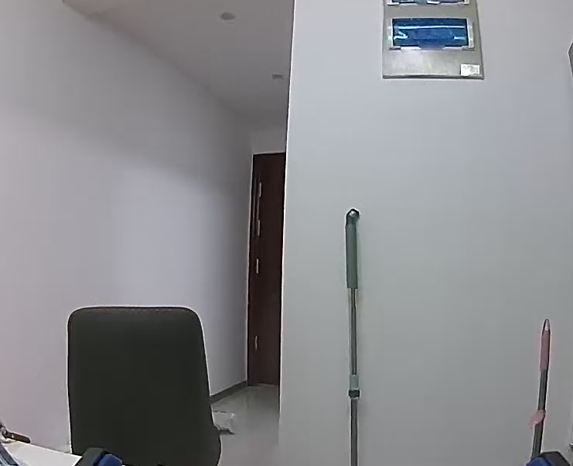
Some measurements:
| line length the spot at pixel 190,384 to the spot at pixel 54,272 (m) | 1.35 |
| measured depth of the spot at pixel 54,272 (m) | 2.15 |
| depth reading for the spot at pixel 59,330 (m) | 2.16 |
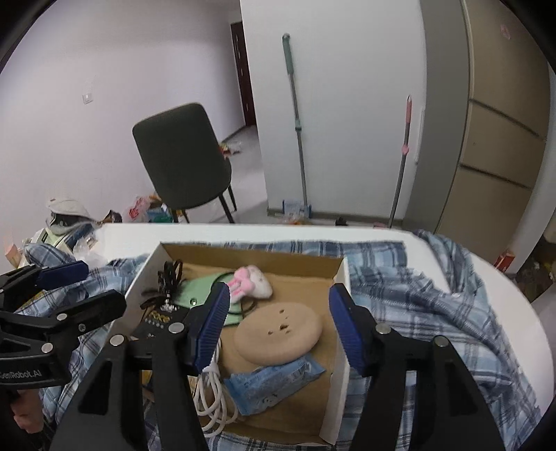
| line length the spot at pixel 232,130 to the spot at pixel 109,188 (m) | 2.46 |
| measured depth of the spot at pixel 293,164 (m) | 1.26 |
| depth reading for the spot at pixel 232,130 (m) | 3.31 |
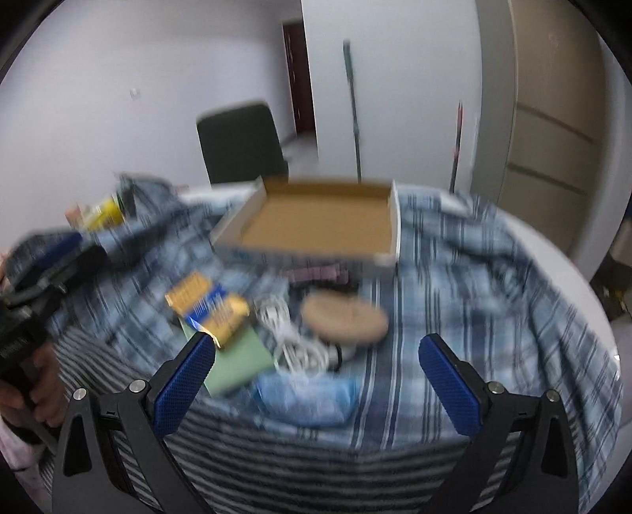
| line length the spot at pixel 442,178 to the spot at pixel 113,262 (m) | 1.53 |
| measured depth of the spot at pixel 350,161 (m) | 1.38 |
| depth reading for the spot at pixel 388,435 (m) | 0.15 |
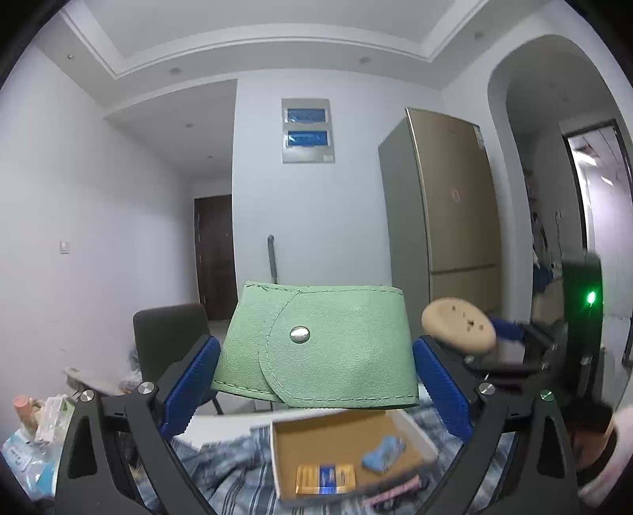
| line length the spot at pixel 497,259 to the spot at pixel 406,226 (m) | 0.57 |
| measured depth of the spot at pixel 147,359 (m) | 0.81 |
| depth reading for the spot at pixel 448,270 (m) | 1.02 |
